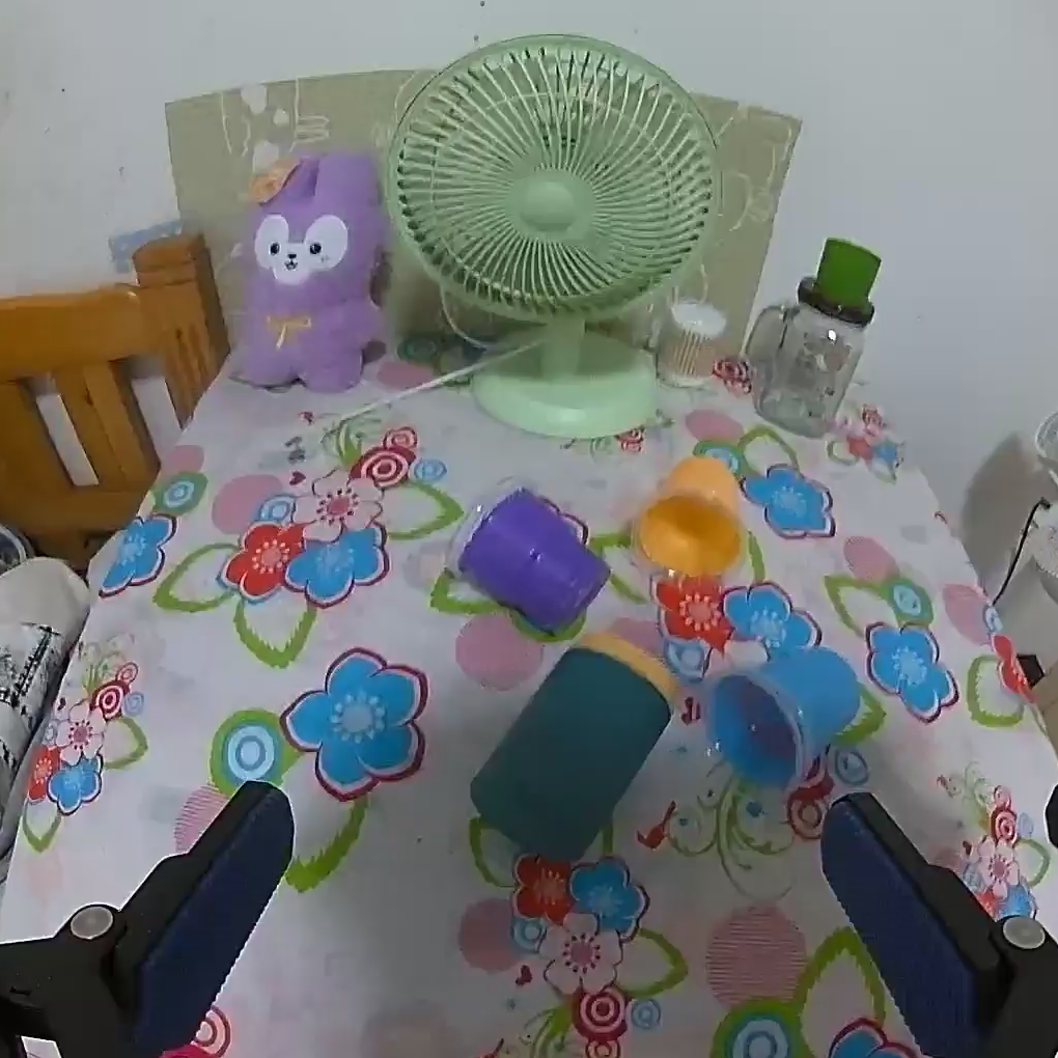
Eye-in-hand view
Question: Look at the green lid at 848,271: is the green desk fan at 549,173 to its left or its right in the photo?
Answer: Left.

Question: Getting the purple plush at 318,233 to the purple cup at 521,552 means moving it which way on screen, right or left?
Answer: Right.

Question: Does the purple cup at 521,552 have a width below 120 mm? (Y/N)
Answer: Y.

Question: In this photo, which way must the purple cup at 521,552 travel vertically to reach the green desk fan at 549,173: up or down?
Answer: Up.

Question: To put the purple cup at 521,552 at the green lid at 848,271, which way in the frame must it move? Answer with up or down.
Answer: Up.

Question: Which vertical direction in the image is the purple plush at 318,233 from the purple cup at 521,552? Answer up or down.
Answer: Up.

